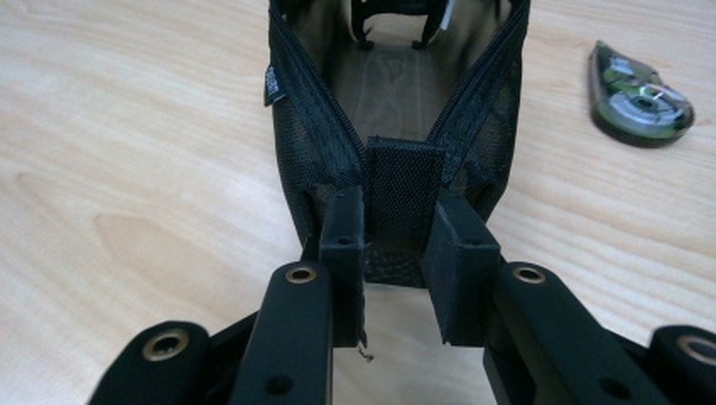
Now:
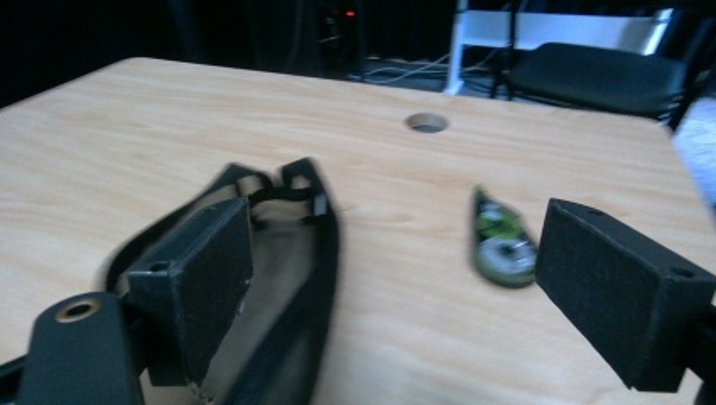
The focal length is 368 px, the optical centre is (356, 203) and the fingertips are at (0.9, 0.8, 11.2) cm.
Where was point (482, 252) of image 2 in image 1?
[611, 104]
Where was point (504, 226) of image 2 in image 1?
[638, 80]
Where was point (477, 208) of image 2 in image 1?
[599, 63]
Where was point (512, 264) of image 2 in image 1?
[652, 116]
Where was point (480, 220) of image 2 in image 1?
[607, 73]
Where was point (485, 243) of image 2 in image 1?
[614, 97]
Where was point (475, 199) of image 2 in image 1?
[598, 54]
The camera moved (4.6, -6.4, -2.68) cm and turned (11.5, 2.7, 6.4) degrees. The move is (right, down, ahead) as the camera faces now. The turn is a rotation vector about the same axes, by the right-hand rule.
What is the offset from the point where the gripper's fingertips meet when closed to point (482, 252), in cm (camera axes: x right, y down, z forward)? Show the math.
Match in image 1: (611, 104)
Lens distortion: small
Corrected for the turn = (611, 104) rotated by (-11.5, -2.7, -6.4) degrees = (569, 157)
Parallax in y = 157 − 252 = -95 px
Pixels from centre = 157 − 203 = -46 px
Depth = (focal length × move down − pixels from centre × move ahead) ÷ parallax = (368 × (-6.4) − (-46) × (-2.68)) ÷ (-95) = (-2355.2 − 123.28) ÷ (-95) = -2478.48 ÷ (-95) = 26.1 cm
Right of the camera = (x − centre x) × depth ÷ focal length = (482 − 356) × 26.1 ÷ 368 = 8.9 cm
Down from the camera = (y − centre y) × depth ÷ focal length = (252 − 203) × 26.1 ÷ 368 = 3.5 cm
From the fingertips = (right, down, depth) − fingertips = (8.9, 3.5, 26.1) − (0.9, 0.8, 11.2) = (8.0, 2.7, 14.9) cm
Between the fingers? no
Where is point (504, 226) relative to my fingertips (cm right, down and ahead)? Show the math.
Match in image 1: (638, 80)
Lens distortion: small
Corrected for the turn = (638, 80) rotated by (-11.5, -2.7, -6.4) degrees = (588, 134)
Parallax in y = 134 − 226 = -92 px
Pixels from centre = 134 − 203 = -69 px
Depth = (focal length × move down − pixels from centre × move ahead) ÷ parallax = (368 × (-6.4) − (-69) × (-2.68)) ÷ (-92) = (-2355.2 − 184.92) ÷ (-92) = -2540.12 ÷ (-92) = 27.6 cm
Right of the camera = (x − centre x) × depth ÷ focal length = (504 − 356) × 27.6 ÷ 368 = 11.1 cm
Down from the camera = (y − centre y) × depth ÷ focal length = (226 − 203) × 27.6 ÷ 368 = 1.7 cm
From the fingertips = (right, down, depth) − fingertips = (11.1, 1.7, 27.6) − (0.9, 0.8, 11.2) = (10.2, 0.9, 16.4) cm
Between the fingers? no
